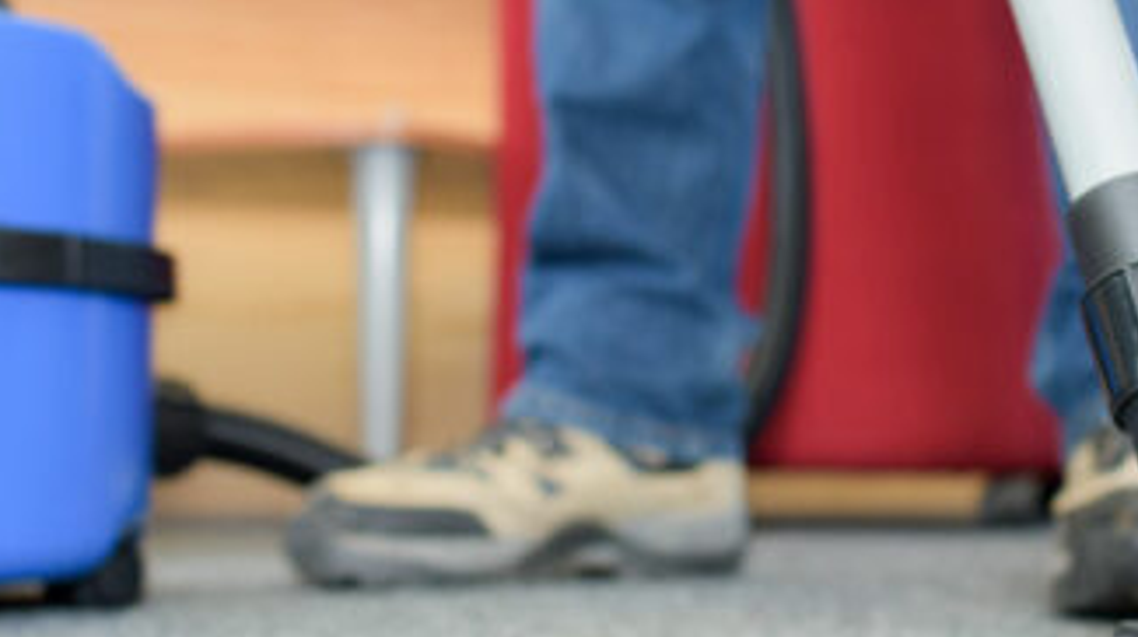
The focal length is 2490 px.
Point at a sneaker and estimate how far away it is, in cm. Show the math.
Position in the image: (519, 512)
Edges: (292, 523), (744, 502)
Size in pixels = sqrt((744 - 292)^2 + (523 - 502)^2) = 452 px
True size: about 23.4 cm
Distance = focal length * true size / size in pixels = 2490 * 23.4 / 452 = 128.9 cm
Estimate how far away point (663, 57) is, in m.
1.317
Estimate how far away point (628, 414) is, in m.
1.322
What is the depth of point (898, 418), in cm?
185.5
